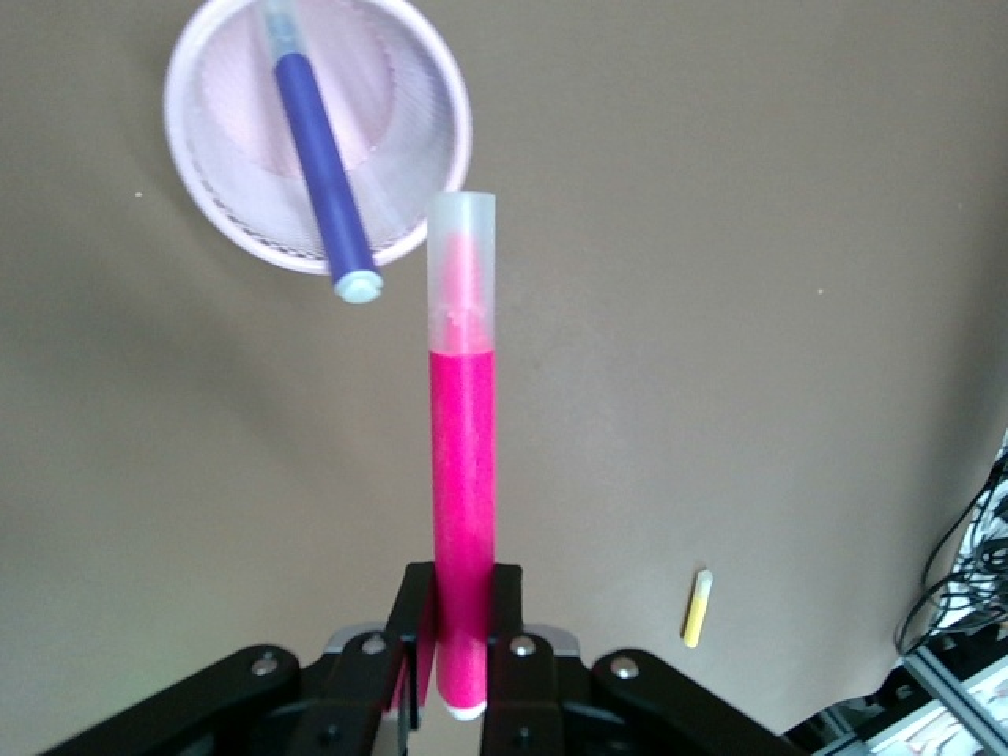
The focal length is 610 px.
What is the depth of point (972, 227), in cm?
49.4
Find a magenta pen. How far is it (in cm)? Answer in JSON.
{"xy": [460, 219], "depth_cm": 12.4}
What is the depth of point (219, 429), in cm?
33.7
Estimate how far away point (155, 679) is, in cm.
42.5
